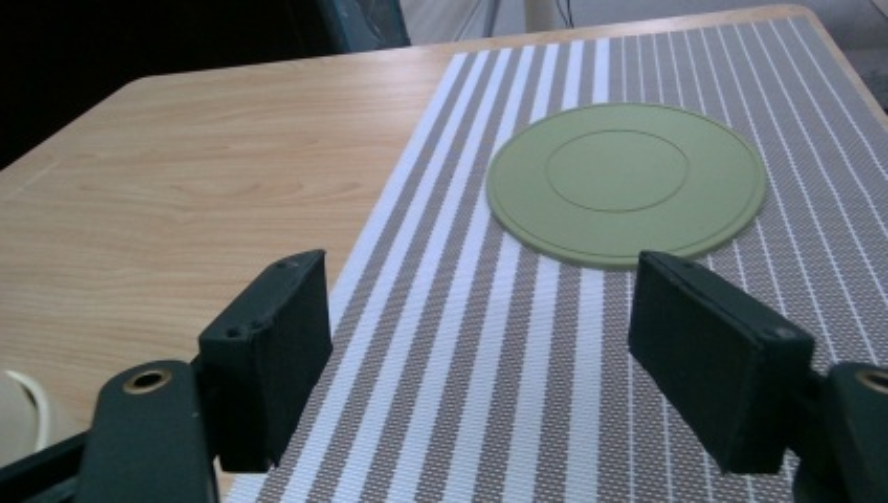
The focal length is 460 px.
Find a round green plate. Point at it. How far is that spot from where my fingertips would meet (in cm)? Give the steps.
Where the fingertips would meet: pixel (478, 277), depth ≈ 11.2 cm
Round green plate: pixel (620, 181), depth ≈ 27.5 cm
Forward = object depth - fingertip depth = 27.5 - 11.2 = 16.3 cm
Right of the fingertips ≈ 9.9 cm
Down from the fingertips ≈ -4.9 cm
Distance = sqrt(forward^2 + right^2 + down^2) = sqrt(16.3^2 + 9.9^2 + (-4.9)^2) = 19.7 cm
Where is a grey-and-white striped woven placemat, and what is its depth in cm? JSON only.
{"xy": [489, 403], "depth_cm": 20.0}
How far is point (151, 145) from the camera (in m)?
0.473
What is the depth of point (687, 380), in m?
0.080
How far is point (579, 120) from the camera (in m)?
0.331
